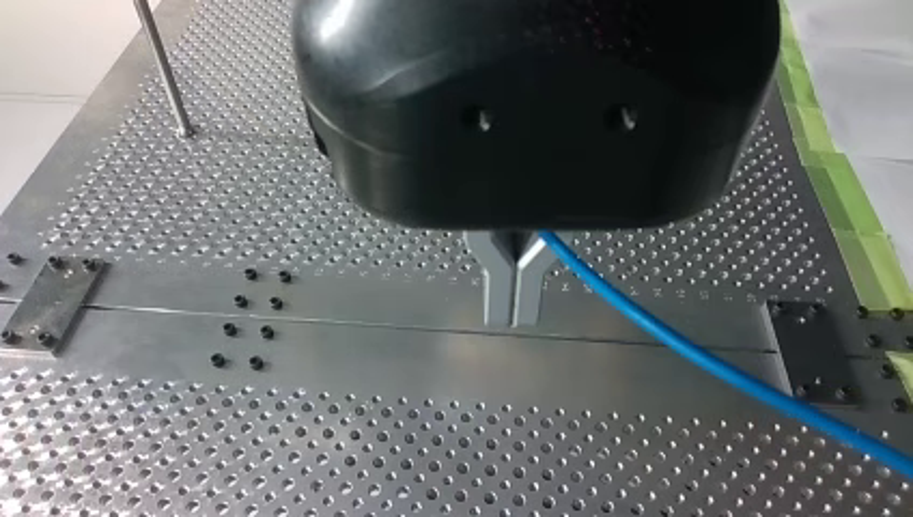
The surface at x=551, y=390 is 0.0 inches above the table.
